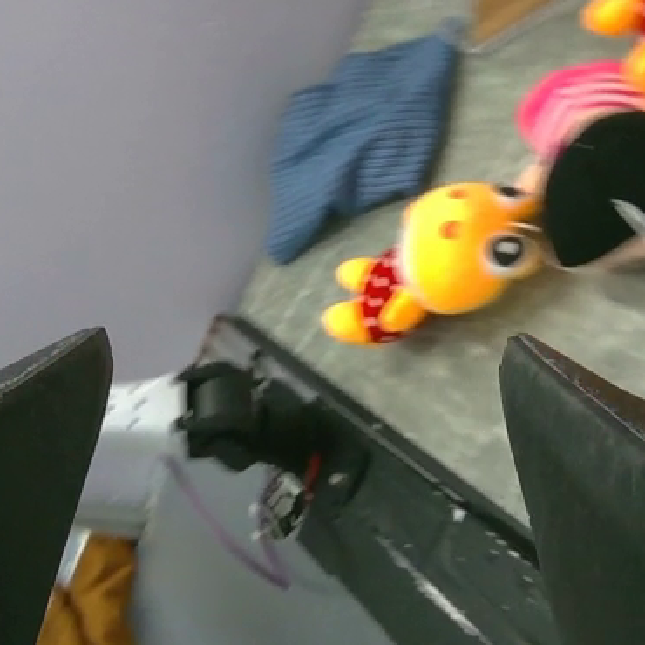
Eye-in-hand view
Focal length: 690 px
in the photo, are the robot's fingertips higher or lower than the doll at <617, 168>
lower
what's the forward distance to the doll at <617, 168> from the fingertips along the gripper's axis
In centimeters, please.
23
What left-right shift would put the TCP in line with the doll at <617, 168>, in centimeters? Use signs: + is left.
-18
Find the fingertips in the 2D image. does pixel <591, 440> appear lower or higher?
lower
